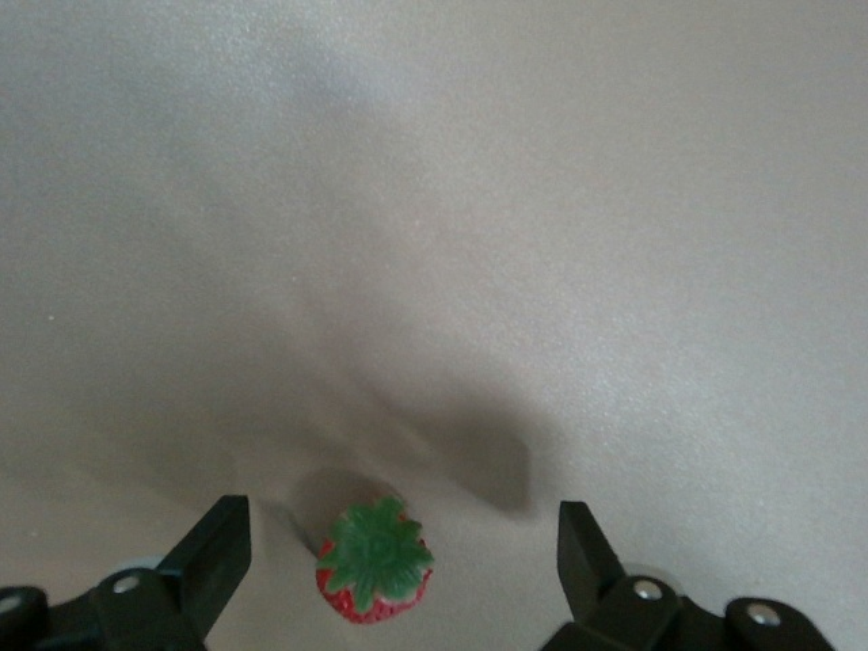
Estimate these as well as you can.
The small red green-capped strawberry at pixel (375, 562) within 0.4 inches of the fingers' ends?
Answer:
No.
